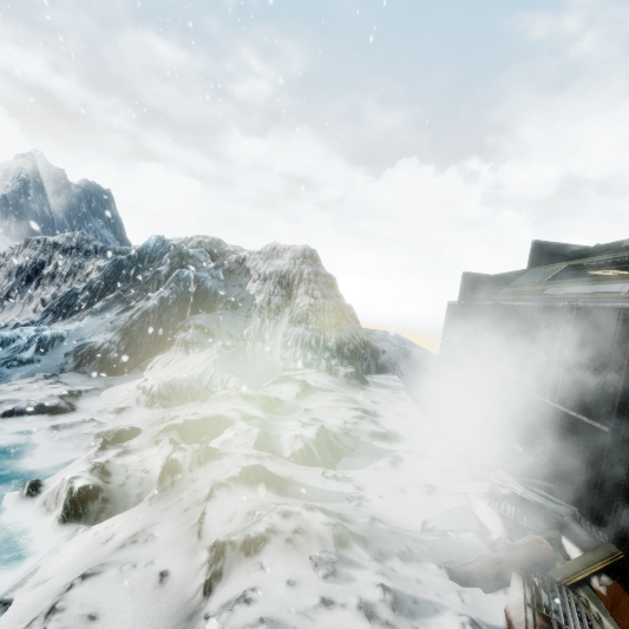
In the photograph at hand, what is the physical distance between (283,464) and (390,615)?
10.2ft

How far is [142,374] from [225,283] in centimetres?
694

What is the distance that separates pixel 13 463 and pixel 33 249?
1655 centimetres

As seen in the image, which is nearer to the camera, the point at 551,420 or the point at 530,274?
the point at 551,420

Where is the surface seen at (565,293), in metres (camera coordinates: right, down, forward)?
(4.10, -0.32, 6.24)

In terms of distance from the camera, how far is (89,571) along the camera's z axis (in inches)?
135

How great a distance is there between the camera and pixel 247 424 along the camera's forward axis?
6.41 meters

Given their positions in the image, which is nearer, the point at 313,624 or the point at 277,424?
the point at 313,624

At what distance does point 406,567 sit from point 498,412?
4385 millimetres

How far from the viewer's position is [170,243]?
1757 centimetres

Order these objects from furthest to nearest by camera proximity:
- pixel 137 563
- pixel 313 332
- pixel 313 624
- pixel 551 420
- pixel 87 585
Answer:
pixel 313 332
pixel 551 420
pixel 137 563
pixel 87 585
pixel 313 624

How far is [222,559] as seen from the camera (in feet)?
10.3

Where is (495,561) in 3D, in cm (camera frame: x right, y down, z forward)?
(177, 243, 356)

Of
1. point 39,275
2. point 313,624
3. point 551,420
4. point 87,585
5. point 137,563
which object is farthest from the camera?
point 39,275

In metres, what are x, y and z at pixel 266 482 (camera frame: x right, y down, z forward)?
(-0.63, 2.16, 4.70)

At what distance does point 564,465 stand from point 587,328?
182 centimetres

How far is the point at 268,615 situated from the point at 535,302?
5.96m

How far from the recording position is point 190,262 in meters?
17.0

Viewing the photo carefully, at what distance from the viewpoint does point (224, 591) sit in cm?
290

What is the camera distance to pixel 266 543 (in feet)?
10.6

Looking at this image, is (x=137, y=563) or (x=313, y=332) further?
(x=313, y=332)

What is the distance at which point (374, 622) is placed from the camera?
2662 millimetres

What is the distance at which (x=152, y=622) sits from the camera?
2.95 meters
